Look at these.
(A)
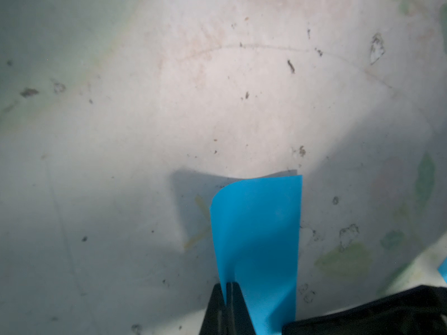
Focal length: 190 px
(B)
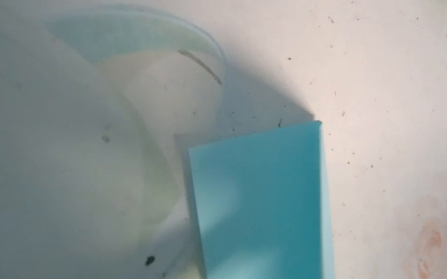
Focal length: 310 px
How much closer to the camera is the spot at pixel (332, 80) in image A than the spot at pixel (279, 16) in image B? 0.036 m
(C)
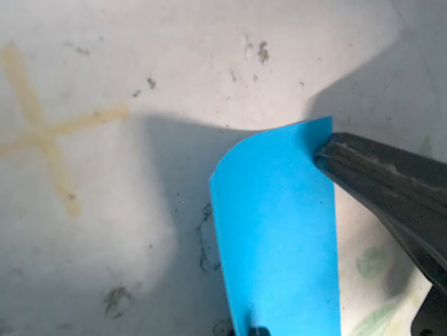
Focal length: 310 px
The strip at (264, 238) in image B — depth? Roughly 0.126 m
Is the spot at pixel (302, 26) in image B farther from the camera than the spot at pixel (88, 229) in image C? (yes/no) Yes
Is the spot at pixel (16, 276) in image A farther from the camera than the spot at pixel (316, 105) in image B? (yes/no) No
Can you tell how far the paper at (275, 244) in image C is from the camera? Roughly 0.094 m
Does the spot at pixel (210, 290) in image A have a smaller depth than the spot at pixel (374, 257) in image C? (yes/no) Yes
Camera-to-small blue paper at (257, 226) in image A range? Roughly 0.091 m
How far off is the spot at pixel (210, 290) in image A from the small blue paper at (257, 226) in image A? Roughly 0.037 m
